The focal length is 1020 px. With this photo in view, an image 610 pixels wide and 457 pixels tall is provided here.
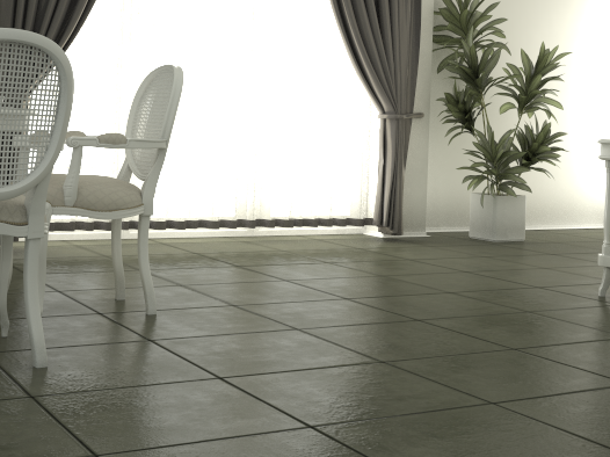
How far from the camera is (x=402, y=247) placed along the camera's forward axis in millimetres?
7236

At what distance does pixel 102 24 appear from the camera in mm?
6586

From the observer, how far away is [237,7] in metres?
7.09

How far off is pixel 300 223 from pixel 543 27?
10.2ft

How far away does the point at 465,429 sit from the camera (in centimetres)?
279

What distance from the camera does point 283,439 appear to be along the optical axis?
2.66 m

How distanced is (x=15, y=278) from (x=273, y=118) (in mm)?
2628

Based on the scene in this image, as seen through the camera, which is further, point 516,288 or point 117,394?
point 516,288

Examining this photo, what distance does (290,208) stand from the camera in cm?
738

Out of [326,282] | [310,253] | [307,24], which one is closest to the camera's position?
[326,282]

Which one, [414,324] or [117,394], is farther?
[414,324]

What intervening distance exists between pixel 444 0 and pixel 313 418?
5765 mm

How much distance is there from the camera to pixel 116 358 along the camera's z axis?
3.50 m

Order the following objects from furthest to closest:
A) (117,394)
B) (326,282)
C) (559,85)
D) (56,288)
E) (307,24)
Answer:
(559,85) → (307,24) → (326,282) → (56,288) → (117,394)

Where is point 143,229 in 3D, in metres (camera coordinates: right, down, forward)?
(-0.67, 0.00, 4.31)

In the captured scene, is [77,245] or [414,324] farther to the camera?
[77,245]

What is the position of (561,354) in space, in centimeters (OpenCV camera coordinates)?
(95, 46, 380)

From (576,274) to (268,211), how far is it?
2285 mm

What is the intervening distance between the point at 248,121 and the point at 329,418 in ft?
15.1

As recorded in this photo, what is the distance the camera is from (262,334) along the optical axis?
399cm

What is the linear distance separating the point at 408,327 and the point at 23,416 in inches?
73.1

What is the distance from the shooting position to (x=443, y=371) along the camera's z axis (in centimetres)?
346

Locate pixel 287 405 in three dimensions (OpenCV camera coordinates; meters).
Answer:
(-0.05, 0.50, 2.98)
